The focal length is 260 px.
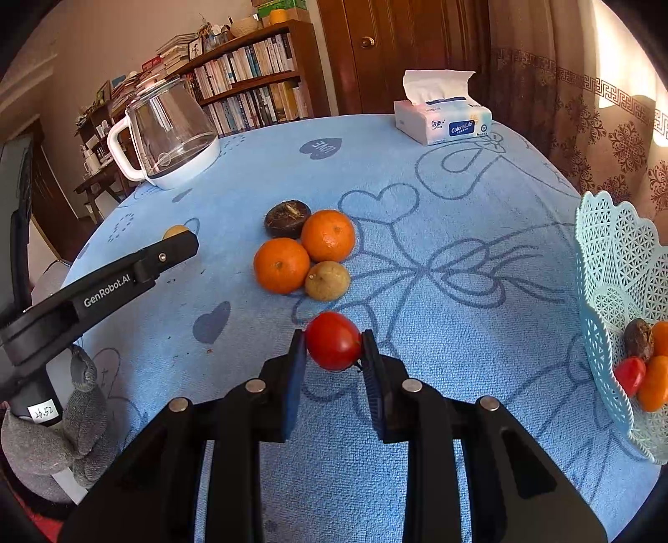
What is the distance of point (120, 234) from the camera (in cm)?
29.4

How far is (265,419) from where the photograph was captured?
2.60 inches

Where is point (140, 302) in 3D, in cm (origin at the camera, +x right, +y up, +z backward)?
(-19.0, -2.8, -20.4)

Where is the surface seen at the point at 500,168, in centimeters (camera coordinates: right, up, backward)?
(20.3, 12.6, -23.9)

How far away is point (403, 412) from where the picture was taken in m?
0.068

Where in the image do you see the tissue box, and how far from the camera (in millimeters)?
[443,115], 267 millimeters

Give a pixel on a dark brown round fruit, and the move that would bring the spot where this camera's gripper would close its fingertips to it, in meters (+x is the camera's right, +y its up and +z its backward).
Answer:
(287,218), offset (-0.037, 0.082, -0.078)

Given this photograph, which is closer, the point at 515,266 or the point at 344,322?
the point at 344,322

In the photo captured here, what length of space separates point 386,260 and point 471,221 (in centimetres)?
8.9

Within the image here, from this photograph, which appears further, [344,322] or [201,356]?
[201,356]

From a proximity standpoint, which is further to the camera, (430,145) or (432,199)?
(430,145)

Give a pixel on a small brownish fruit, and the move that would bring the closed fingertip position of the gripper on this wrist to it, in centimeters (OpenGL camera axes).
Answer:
[328, 275], offset (-0.3, 3.6, -2.9)

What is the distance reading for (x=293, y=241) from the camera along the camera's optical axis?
0.172 metres

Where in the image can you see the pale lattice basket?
(618, 267)

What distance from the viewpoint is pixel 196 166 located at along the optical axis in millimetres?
362

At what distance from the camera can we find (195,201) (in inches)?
11.83

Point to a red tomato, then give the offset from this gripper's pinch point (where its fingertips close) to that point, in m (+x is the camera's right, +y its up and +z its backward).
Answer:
(333, 341), offset (0.000, 0.008, 0.021)

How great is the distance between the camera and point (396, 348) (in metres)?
0.141

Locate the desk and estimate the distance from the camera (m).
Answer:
(439, 209), 0.211 m

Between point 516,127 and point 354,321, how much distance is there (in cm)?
99.2

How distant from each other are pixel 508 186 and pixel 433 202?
101mm

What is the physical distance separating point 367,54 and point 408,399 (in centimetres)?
138.7

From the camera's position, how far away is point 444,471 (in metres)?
0.042
